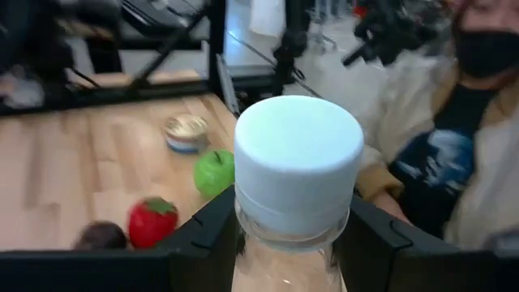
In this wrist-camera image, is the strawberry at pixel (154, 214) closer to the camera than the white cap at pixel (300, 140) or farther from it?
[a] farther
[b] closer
a

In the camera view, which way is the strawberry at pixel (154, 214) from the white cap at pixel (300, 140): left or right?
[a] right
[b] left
b

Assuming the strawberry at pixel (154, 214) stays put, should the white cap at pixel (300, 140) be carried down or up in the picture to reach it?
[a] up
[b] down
b

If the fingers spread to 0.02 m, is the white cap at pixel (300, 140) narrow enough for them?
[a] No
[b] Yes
a

